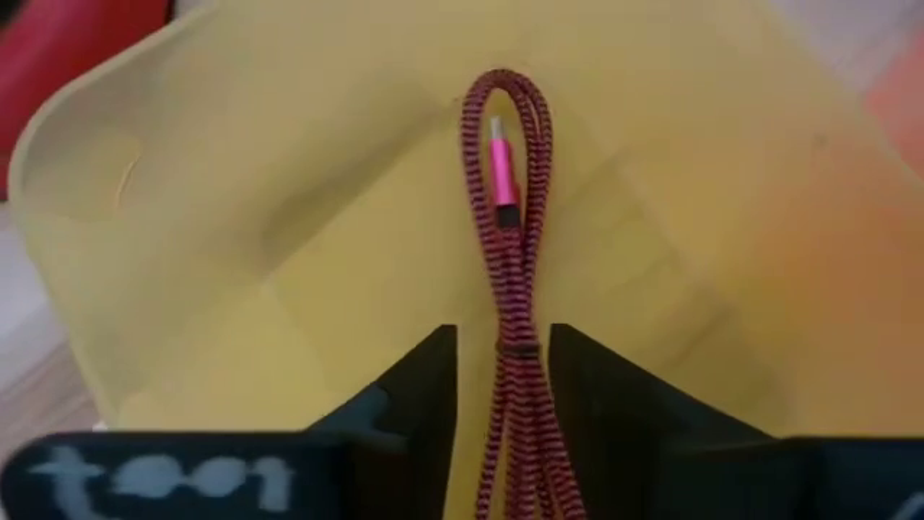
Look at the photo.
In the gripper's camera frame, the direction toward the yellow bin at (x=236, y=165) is up.
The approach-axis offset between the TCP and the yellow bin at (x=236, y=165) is 4.5 cm.
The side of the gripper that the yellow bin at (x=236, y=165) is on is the left.
